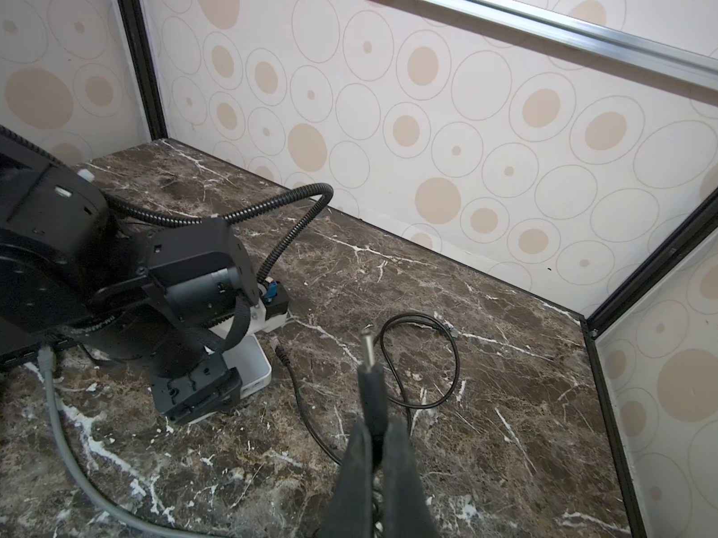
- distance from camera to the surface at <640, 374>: 0.506 m
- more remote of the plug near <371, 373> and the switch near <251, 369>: the switch
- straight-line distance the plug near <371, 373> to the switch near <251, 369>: 0.352 m
